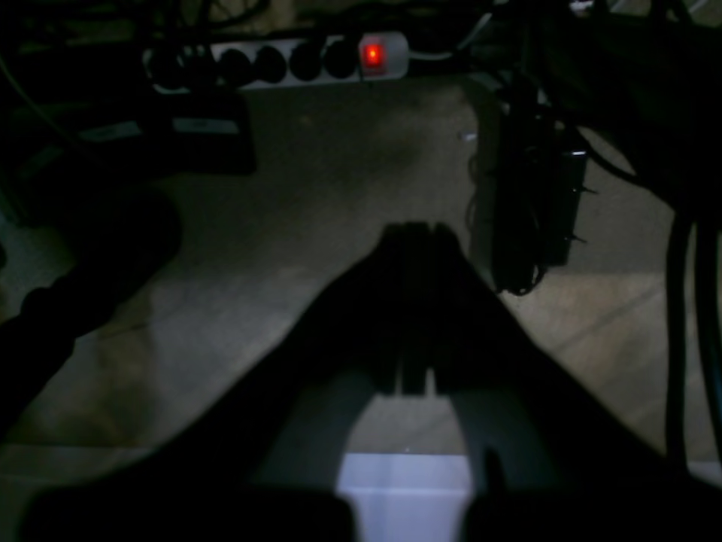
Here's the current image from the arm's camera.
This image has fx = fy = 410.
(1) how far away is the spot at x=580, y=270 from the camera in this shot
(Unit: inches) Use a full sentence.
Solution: The distance from the camera to the spot at x=580, y=270 is 15 in.
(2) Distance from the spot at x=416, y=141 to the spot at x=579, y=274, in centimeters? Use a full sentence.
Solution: The estimated distance from the spot at x=416, y=141 to the spot at x=579, y=274 is 21 cm.
